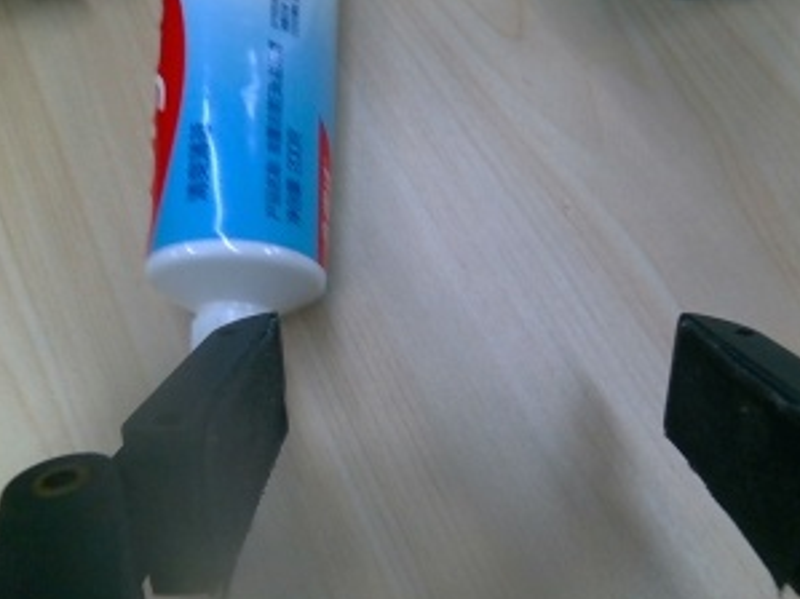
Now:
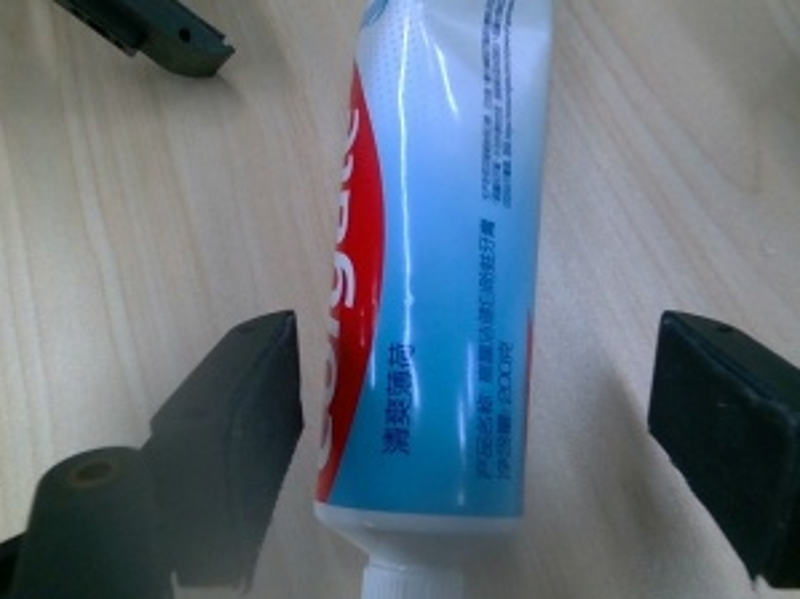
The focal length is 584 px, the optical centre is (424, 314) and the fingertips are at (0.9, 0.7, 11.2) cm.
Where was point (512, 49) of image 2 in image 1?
out of view
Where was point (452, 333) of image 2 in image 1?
[243, 116]
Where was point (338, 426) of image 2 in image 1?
[156, 197]
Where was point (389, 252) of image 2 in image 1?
[189, 60]
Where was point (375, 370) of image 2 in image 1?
[180, 146]
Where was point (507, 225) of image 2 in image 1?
[295, 50]
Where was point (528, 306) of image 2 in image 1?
[320, 118]
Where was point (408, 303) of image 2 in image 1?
[205, 95]
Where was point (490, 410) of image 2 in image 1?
[279, 173]
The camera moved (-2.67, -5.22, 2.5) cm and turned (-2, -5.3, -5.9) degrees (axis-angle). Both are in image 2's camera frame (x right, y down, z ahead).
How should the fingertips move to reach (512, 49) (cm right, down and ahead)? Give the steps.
Same point in image 1: out of view, so can't triangulate
Depth by eye ≈ 11.3 cm
Right of the camera = (x − centre x) × depth ÷ focal length = (512 − 424) × 11.3 ÷ 584 = 1.7 cm
Down from the camera = (y − centre y) × depth ÷ focal length = (49 − 314) × 11.3 ÷ 584 = -5.1 cm
Offset = (right, down, depth) − fingertips = (1.7, -5.1, 11.3) − (0.9, 0.7, 11.2) = (0.8, -5.8, 0.1) cm
Between the fingers? no
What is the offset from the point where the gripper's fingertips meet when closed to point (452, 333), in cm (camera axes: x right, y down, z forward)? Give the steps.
Same point in image 1: (243, 116)
Lens distortion: small
Without the rotation = (243, 116) rotated by (2, 5.3, 5.9) degrees = (321, 83)
Shift in y = 83 − 333 = -250 px
Pixels from centre = 83 − 314 = -231 px
Depth = (focal length × move down − pixels from centre × move ahead) ÷ shift = (584 × (-5.22) − (-231) × 2.5) ÷ (-250) = (-3048.48 − (-577.5)) ÷ (-250) = -2470.98 ÷ (-250) = 9.9 cm
Right of the camera = (x − centre x) × depth ÷ focal length = (452 − 424) × 9.9 ÷ 584 = 0.5 cm
Down from the camera = (y − centre y) × depth ÷ focal length = (333 − 314) × 9.9 ÷ 584 = 0.3 cm
Offset = (right, down, depth) − fingertips = (0.5, 0.3, 9.9) − (0.9, 0.7, 11.2) = (-0.4, -0.4, -1.3) cm
Between the fingers? yes
